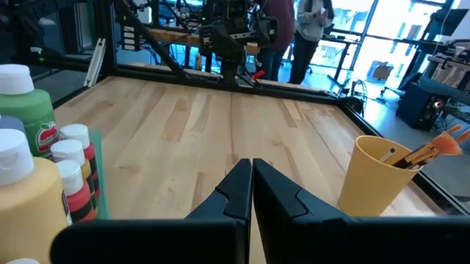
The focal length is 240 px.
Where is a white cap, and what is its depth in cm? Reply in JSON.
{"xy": [17, 84], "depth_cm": 22.1}
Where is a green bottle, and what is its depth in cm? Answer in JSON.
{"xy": [25, 101], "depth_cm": 22.4}
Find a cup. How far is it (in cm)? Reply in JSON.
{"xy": [376, 180], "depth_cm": 29.6}
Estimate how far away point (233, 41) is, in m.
0.53
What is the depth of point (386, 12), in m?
4.09
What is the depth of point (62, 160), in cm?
21.4
